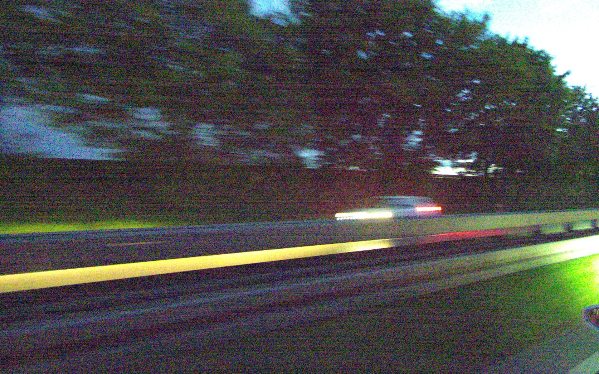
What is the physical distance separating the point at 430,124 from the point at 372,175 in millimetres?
6765

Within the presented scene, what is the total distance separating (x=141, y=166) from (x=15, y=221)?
5.03 metres

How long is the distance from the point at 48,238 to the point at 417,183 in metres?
22.4

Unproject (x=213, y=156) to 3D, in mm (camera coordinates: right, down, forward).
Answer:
(-4620, -1648, 16046)

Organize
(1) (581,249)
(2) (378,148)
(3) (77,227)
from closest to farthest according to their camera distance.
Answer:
(1) (581,249)
(3) (77,227)
(2) (378,148)

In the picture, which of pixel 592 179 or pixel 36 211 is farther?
pixel 592 179

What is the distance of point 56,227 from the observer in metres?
12.0

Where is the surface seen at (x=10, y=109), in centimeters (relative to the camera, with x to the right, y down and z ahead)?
(-1294, -340, 1364)

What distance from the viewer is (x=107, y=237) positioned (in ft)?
39.9

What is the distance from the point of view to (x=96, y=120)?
1209cm

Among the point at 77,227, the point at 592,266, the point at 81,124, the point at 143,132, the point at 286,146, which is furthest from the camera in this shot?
the point at 286,146

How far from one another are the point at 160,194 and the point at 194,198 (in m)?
1.62

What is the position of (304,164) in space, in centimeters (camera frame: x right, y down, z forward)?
(22, -160, 2047)

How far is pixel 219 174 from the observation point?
16452mm

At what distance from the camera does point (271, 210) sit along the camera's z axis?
17.3 m

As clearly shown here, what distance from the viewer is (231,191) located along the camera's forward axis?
17192mm

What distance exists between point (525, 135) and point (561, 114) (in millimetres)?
11862

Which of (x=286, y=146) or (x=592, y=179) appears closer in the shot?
(x=286, y=146)

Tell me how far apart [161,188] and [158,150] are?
193cm

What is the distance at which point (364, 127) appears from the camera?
22338 millimetres

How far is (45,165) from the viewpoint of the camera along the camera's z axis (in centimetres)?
1526

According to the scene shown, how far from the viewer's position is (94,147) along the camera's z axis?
49.4 ft

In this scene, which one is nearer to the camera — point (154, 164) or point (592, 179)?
point (154, 164)
